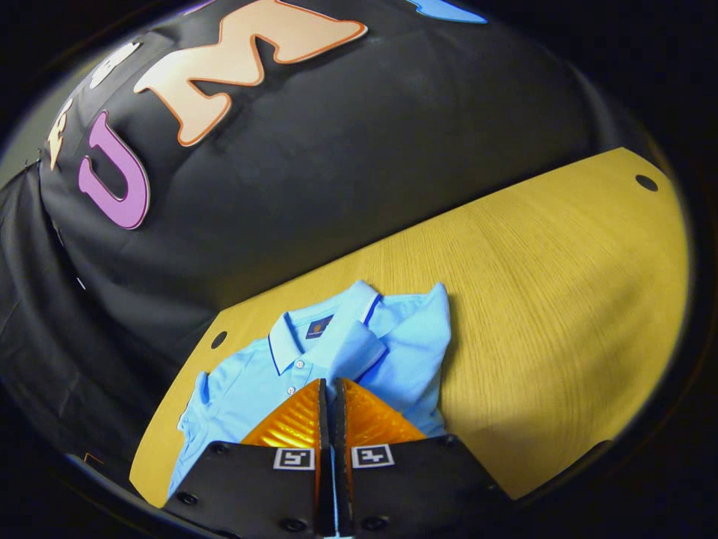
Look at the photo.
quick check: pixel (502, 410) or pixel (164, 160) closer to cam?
It's pixel (502, 410).
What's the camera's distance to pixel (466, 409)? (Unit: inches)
Looks like 5.0 in.
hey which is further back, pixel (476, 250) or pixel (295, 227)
Pixel (295, 227).
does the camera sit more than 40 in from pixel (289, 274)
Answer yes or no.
no
